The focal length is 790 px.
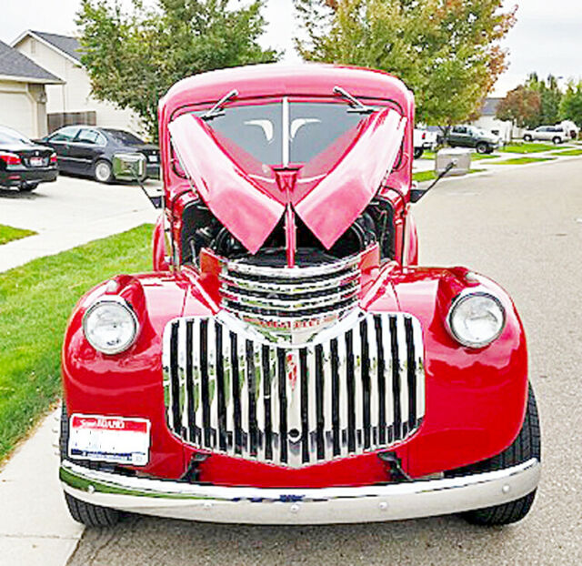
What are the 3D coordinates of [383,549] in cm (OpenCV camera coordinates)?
(39, 113, 337)

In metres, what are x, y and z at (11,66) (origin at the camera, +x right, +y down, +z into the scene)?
(-8.95, -6.92, 25.33)

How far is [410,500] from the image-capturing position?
282 centimetres

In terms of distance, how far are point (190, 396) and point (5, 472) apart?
5.38 feet

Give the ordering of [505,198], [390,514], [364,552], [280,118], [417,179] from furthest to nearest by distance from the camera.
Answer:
[417,179] > [505,198] > [280,118] > [364,552] > [390,514]

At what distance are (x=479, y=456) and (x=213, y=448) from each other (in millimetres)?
1025

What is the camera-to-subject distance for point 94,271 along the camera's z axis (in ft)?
28.7

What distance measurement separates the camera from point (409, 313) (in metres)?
3.10

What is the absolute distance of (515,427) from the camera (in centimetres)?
310

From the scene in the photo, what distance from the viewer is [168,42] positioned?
2328 cm

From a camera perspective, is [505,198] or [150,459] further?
[505,198]

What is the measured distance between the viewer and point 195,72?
23.3 m

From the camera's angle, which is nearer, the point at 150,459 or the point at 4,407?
the point at 150,459

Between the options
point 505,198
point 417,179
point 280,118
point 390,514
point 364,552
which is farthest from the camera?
point 417,179

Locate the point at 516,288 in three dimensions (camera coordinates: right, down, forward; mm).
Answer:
(2365, 62, 8312)

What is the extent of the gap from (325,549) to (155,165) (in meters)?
16.5

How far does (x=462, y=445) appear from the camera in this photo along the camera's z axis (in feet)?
9.93

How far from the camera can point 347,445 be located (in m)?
2.94

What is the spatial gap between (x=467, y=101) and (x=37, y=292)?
57.6 ft

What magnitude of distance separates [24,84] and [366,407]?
25.4 m

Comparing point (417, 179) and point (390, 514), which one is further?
point (417, 179)

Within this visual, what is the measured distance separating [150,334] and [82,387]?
13.0 inches

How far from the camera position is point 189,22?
77.7ft
